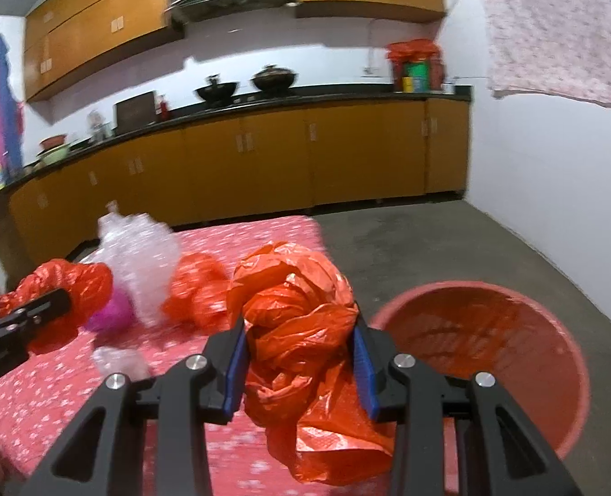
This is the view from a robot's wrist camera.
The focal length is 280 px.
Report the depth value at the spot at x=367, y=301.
1.057 meters
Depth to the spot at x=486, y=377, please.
0.062 meters
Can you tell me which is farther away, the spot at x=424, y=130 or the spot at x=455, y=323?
the spot at x=424, y=130
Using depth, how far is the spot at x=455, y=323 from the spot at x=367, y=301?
0.720 meters
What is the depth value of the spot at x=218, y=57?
1.687 meters
